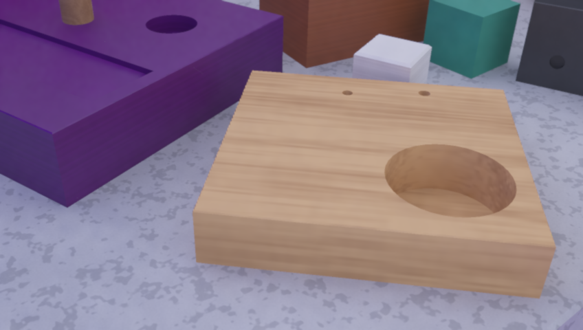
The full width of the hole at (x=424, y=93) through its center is 0.6 centimetres.
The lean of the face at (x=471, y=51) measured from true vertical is 0°.
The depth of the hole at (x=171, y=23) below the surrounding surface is 1.0 centimetres.
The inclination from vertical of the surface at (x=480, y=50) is 0°.
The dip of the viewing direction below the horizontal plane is 33°.
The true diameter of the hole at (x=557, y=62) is 0.9 centimetres.
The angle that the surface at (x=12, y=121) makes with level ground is 90°.
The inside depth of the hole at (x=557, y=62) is 0.3 centimetres.
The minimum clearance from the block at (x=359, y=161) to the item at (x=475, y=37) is 6.5 centimetres.
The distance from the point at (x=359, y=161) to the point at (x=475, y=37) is 16.0 centimetres.
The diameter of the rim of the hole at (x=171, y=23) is 2.9 centimetres.
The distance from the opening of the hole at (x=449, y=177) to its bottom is 2.4 centimetres.
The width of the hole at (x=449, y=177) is 5.2 centimetres.
